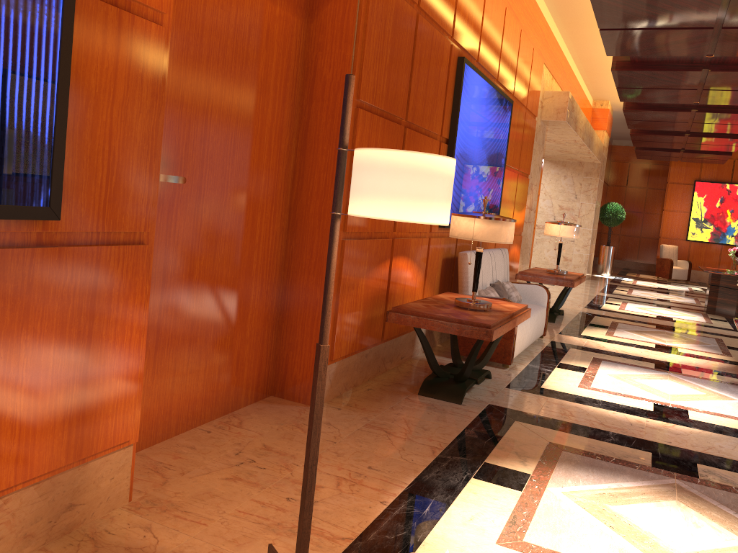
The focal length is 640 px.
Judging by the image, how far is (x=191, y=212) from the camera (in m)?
3.14

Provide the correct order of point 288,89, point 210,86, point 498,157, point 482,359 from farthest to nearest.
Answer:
point 498,157 → point 482,359 → point 288,89 → point 210,86

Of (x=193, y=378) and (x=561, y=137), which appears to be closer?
(x=193, y=378)

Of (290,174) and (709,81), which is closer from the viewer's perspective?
(290,174)

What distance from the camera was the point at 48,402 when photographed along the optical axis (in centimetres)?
207

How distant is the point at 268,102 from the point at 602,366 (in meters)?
4.06

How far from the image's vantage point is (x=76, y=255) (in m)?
2.10

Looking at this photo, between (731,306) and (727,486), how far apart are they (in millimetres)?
8264

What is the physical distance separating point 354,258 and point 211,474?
165cm

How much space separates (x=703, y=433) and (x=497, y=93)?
375 cm

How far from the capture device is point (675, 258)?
59.1ft

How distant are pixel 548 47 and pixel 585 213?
6762 millimetres

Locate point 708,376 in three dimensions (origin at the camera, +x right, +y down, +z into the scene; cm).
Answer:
(317, 117, 597)

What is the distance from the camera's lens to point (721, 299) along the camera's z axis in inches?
422

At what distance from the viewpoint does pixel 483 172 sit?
21.0 feet

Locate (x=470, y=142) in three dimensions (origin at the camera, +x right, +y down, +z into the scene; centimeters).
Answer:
(93, -99, 586)

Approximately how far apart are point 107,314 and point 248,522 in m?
0.98

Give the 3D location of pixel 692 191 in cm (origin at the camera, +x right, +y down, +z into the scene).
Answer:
(923, -171, 1823)

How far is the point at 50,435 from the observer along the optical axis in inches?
82.6

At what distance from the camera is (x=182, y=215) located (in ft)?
10.1

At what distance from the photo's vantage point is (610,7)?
584cm

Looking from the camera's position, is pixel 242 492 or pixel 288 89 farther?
pixel 288 89

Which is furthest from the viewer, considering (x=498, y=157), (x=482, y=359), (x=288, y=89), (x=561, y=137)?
(x=561, y=137)
